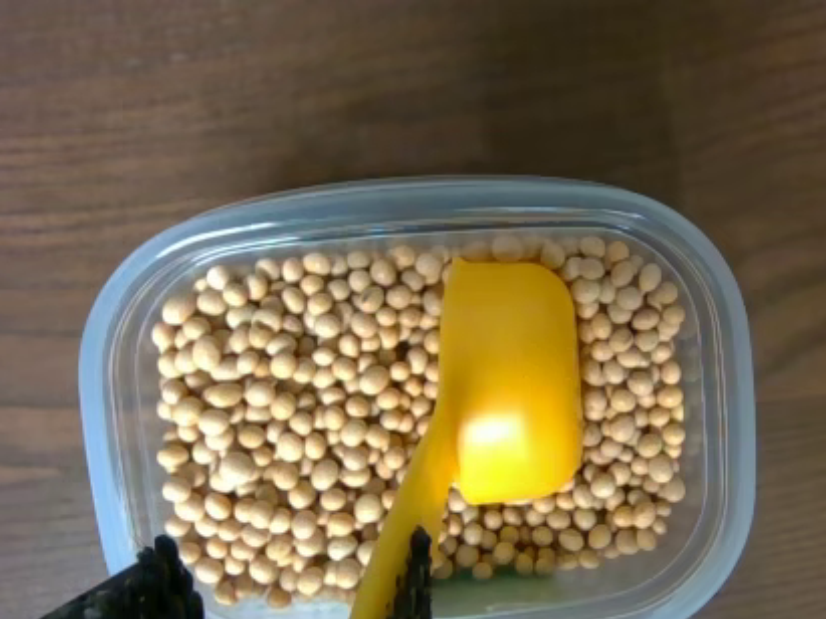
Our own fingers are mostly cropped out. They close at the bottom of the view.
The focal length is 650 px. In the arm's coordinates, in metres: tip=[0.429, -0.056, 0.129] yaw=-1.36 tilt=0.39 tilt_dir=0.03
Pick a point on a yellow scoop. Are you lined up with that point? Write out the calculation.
Yellow scoop: at (501, 439)
Where the gripper would land: (484, 492)
Gap right in the picture ~ 0.004 m
Gap up in the picture ~ 0.013 m
Picture right, in the arm's axes = (cos(yaw), sin(yaw)) = (cos(-1.36), sin(-1.36)) = (0.209, -0.978)
Picture up, in the arm's axes = (-sin(yaw), cos(yaw)) = (0.978, 0.209)
Move = gap right * picture right + gap up * picture up = 0.004 * (0.209, -0.978) + 0.013 * (0.978, 0.209) = (0.014, -0.001) m
New position = tip + move = (0.429, -0.056) + (0.014, -0.001) = (0.443, -0.057) m
Length of the move = sqrt(0.014**2 + (-0.001)**2) = 0.014 m
Lined up (within 0.02 m)? 0.014 < 0.02, so yes
